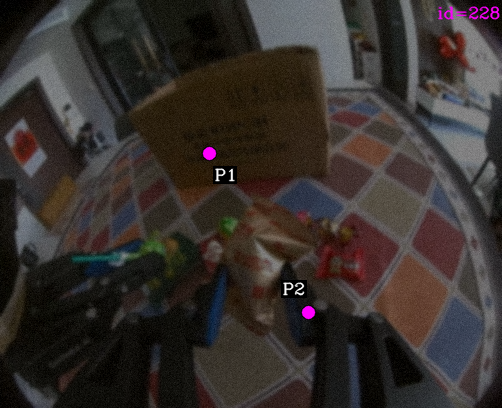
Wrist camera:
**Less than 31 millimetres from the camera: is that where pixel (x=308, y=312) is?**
no

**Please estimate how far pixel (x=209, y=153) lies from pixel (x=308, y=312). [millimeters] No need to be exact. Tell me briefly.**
Somewhere around 209 millimetres.

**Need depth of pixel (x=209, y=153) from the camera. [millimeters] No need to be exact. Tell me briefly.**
Roughly 226 millimetres.

